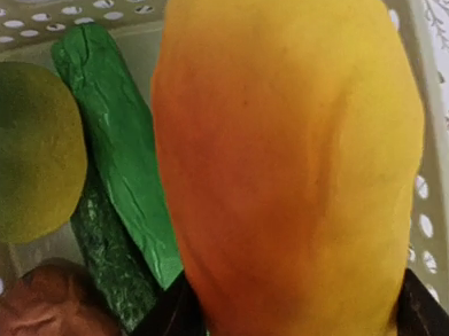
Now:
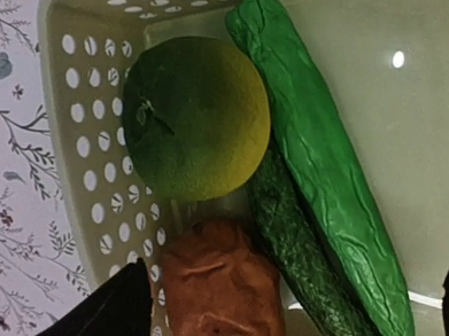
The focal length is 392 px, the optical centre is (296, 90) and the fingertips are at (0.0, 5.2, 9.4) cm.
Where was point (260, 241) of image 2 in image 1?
[96, 293]
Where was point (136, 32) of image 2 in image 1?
out of view
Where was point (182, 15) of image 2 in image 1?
[17, 46]
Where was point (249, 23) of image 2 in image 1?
[72, 54]
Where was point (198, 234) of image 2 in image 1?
[28, 284]
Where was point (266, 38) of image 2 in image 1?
[89, 71]
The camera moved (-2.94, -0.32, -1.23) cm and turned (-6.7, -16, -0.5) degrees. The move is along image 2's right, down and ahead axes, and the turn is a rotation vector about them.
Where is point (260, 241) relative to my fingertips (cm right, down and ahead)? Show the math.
In image 1: (96, 293)
Lens distortion: too large to triangulate
Depth by eye ≈ 19.9 cm
Right of the camera ≈ -2.0 cm
Down from the camera ≈ 8.1 cm
From the fingertips = (right, down, depth) − fingertips = (-2.0, 8.1, 19.9) − (0.0, 5.2, 9.4) = (-2.0, 2.9, 10.5) cm
Between the fingers? no
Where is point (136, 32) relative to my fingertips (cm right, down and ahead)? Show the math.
In image 1: out of view, so can't triangulate
Depth by eye ≈ 20.4 cm
Right of the camera ≈ -8.9 cm
Down from the camera ≈ -3.2 cm
From the fingertips = (right, down, depth) − fingertips = (-8.9, -3.2, 20.4) − (0.0, 5.2, 9.4) = (-8.9, -8.4, 11.0) cm
Between the fingers? no
